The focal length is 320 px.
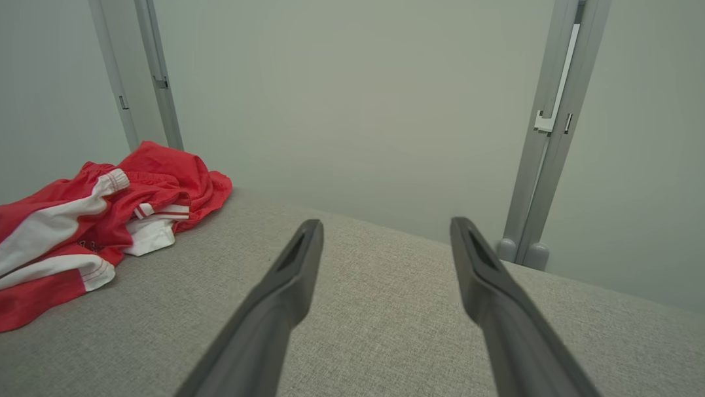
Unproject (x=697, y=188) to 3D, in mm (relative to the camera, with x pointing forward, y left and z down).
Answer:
(438, -523, -16)

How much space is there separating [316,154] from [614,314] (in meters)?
0.598

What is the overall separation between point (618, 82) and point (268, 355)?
0.592 meters

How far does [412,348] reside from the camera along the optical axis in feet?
0.772

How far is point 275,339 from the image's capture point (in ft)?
0.241

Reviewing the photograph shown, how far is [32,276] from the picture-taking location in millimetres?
277

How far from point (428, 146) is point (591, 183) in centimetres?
28.3

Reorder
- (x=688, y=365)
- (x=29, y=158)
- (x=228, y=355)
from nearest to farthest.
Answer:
(x=228, y=355) < (x=688, y=365) < (x=29, y=158)

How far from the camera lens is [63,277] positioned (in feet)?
0.938

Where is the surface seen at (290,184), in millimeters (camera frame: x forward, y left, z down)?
(806, 151, -34)

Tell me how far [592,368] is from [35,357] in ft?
1.341

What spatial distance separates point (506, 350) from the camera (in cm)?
6.6

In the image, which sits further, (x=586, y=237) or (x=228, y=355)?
(x=586, y=237)

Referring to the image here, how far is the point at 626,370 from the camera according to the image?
21.7 cm

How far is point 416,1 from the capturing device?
528 mm

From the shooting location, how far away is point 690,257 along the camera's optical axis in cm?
47.3

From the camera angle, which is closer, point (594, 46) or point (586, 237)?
point (594, 46)

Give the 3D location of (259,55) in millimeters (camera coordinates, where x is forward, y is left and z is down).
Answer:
(706, 198, -307)

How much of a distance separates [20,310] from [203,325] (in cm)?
15.0

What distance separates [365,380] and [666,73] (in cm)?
56.1

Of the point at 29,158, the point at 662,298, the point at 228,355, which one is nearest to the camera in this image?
the point at 228,355

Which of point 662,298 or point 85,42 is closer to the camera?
point 662,298

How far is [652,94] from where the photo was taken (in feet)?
1.403
